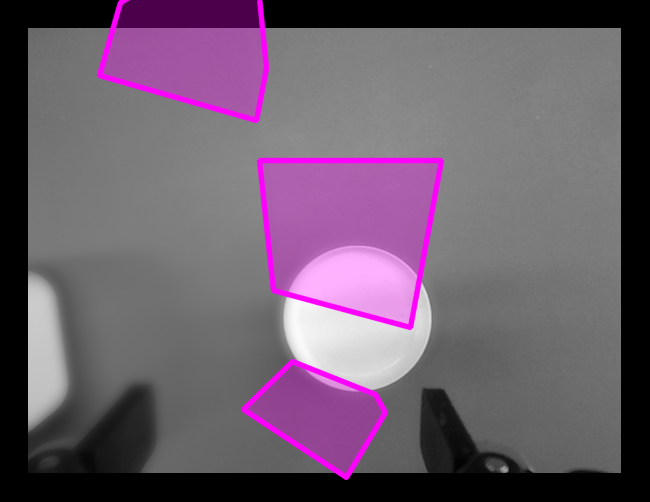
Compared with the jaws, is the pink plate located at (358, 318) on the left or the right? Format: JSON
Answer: {"estimate": "right"}
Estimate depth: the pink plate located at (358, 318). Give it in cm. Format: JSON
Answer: {"estimate_cm": 59.0}
